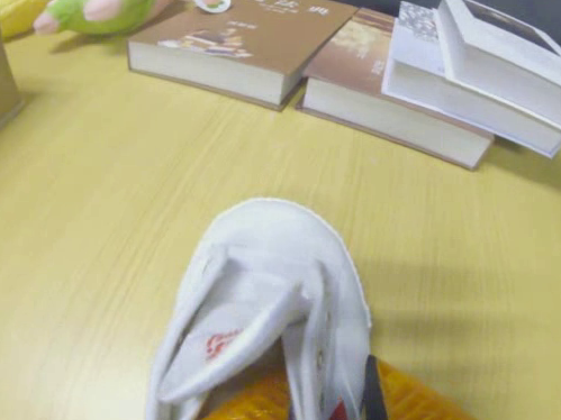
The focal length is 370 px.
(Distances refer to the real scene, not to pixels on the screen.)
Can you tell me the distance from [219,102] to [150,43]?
9.9cm

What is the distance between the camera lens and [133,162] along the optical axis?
0.833 feet

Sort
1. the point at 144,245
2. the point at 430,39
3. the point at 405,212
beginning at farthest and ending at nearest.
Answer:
the point at 430,39, the point at 405,212, the point at 144,245

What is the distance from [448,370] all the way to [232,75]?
29.8 centimetres

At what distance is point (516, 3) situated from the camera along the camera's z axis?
45.8 centimetres

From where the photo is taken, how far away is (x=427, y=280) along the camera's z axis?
221 mm

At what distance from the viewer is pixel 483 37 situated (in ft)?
0.787

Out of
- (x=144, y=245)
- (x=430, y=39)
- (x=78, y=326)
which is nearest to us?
(x=78, y=326)

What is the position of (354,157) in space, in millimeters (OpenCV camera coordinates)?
(58, -48, 287)

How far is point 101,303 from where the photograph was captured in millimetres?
189

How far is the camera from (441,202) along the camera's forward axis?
0.881 feet

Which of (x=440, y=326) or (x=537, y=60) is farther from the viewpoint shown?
(x=537, y=60)

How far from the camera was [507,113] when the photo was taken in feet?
0.824

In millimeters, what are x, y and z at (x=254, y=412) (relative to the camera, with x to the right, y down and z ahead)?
(-11, 73, 100)

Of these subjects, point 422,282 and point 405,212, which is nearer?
point 422,282

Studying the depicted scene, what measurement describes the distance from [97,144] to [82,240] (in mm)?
95

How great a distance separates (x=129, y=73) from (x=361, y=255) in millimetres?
291

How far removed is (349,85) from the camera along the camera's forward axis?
0.915 feet

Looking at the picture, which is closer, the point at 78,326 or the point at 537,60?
the point at 78,326

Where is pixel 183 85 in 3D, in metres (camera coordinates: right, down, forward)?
(-0.092, -0.129, 0.314)

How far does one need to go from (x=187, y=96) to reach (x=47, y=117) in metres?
0.133

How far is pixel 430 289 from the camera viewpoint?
217 millimetres

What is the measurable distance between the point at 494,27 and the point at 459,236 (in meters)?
0.249
